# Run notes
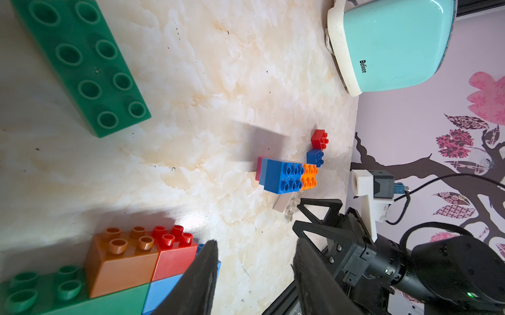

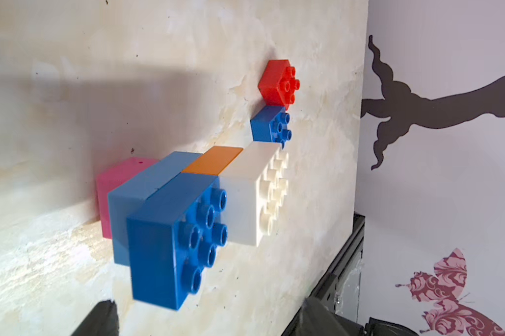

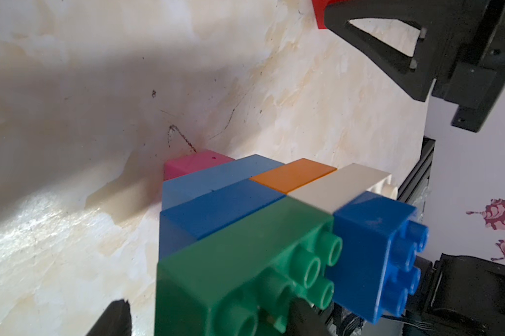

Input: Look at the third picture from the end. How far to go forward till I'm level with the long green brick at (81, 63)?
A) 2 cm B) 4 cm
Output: B)
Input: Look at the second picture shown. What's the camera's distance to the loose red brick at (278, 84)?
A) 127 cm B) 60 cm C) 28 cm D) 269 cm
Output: C)
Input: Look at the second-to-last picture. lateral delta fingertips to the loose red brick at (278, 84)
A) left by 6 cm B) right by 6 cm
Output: B)
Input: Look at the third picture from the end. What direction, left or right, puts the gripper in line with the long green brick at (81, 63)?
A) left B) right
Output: A)
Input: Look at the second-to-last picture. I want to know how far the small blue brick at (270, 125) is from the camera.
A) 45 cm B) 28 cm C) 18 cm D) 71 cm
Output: B)
